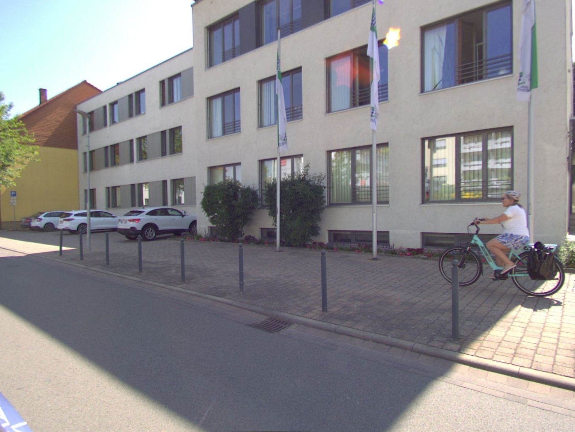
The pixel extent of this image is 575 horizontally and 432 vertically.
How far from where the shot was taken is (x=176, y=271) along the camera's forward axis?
8.79 metres

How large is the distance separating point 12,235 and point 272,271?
23241 millimetres

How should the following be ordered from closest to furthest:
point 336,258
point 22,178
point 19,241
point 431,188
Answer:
point 336,258 < point 431,188 < point 19,241 < point 22,178

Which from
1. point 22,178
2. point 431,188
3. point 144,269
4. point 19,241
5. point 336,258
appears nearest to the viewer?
point 144,269

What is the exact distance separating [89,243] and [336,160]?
39.4 ft

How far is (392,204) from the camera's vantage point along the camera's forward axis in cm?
1151

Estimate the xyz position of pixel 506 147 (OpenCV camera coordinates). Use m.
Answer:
(5.96, -1.81, 10.02)

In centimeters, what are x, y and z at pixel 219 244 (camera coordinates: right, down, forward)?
(-273, 112, 1435)

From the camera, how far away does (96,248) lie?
14477mm

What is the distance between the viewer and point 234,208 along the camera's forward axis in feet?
47.0

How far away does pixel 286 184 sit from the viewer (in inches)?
465

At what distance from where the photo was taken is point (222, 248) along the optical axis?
13.3 meters

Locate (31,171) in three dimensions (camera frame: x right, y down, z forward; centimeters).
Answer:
(-2171, -364, 2964)

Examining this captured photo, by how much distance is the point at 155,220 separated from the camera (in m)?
16.9

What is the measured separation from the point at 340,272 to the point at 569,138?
6358 millimetres

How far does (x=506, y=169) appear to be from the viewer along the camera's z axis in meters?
10.0

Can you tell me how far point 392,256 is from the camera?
9.94 metres

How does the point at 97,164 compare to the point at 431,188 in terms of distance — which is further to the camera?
the point at 97,164

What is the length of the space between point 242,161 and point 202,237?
4.13 m

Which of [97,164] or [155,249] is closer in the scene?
[155,249]

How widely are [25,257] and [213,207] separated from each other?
6.88 m

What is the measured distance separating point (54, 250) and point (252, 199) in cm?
811

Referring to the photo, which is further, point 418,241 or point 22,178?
point 22,178
